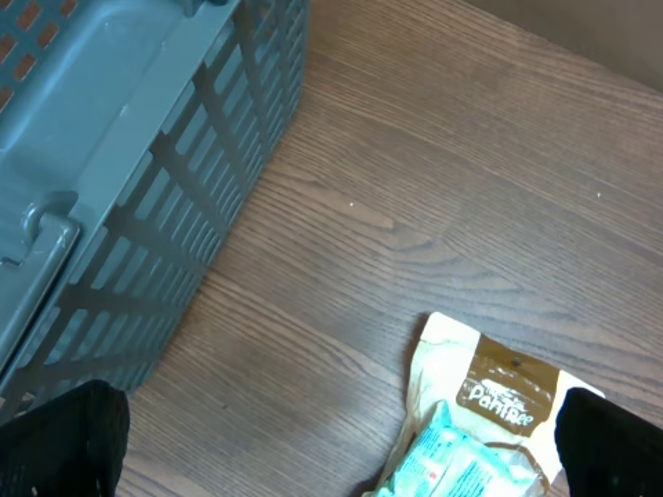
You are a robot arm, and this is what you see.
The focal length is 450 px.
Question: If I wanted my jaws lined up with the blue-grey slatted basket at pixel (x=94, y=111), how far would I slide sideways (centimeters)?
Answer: Left: 22.9 centimeters.

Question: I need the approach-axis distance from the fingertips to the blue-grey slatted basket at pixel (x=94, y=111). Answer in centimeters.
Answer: Approximately 36.3 centimeters.

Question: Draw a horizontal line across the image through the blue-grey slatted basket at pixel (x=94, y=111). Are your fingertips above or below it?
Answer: Below.

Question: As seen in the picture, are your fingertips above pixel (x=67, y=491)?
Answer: Yes.

